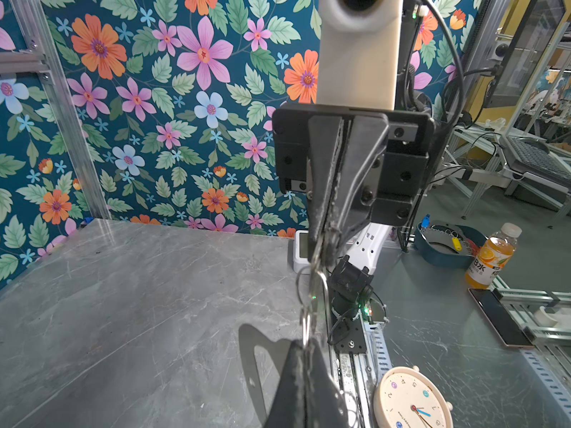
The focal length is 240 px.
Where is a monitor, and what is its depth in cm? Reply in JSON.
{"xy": [537, 24], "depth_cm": 47.4}
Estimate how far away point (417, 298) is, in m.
0.658
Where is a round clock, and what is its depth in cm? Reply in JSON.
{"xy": [409, 402], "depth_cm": 42.6}
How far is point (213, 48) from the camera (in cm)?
57.7
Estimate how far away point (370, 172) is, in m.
0.144
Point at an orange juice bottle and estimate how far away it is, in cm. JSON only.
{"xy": [497, 250], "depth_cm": 64.6}
